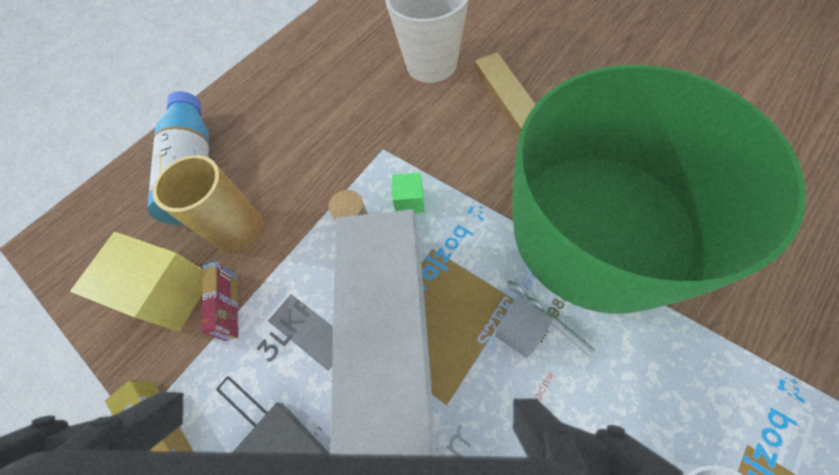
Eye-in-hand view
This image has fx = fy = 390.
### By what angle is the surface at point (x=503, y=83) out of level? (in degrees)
Approx. 0°.

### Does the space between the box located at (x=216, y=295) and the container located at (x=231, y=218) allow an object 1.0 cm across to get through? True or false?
True.

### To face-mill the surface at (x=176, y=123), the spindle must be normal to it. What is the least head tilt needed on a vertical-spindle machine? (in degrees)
Approx. 20°.

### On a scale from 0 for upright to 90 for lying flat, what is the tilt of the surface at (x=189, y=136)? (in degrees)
Approx. 42°.

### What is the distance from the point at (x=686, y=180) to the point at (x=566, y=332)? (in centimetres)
Approx. 15.9 cm.

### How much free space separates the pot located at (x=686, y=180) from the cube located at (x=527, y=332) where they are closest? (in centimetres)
Approx. 2.3 cm.

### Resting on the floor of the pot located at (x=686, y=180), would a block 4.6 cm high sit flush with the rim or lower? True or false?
True.

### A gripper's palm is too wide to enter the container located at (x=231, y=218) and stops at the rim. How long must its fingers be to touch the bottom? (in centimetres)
Approx. 7.2 cm.

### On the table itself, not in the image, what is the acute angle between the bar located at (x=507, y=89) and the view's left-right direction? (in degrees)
Approx. 68°.

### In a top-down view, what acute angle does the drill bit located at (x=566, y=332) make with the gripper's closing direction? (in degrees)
Approx. 45°.

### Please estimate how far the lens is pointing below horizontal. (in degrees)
Approx. 64°.

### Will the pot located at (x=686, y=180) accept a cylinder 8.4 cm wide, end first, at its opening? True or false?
True.

